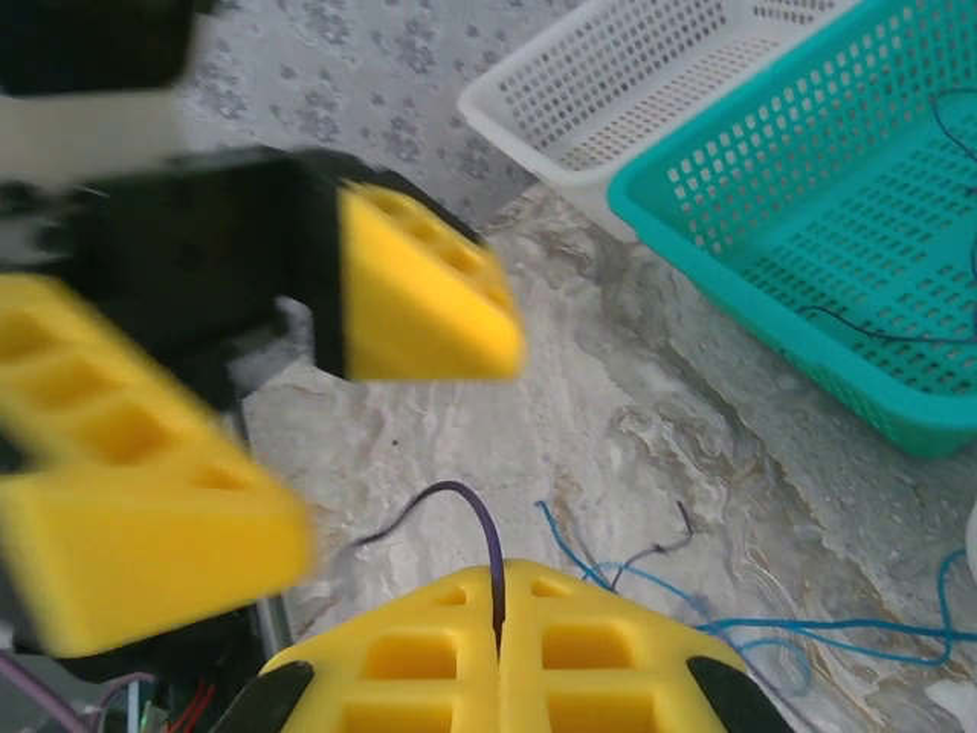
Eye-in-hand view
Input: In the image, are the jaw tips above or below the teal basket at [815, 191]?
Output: Below
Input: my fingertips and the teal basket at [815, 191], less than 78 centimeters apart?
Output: Yes
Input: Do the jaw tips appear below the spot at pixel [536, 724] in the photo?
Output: No
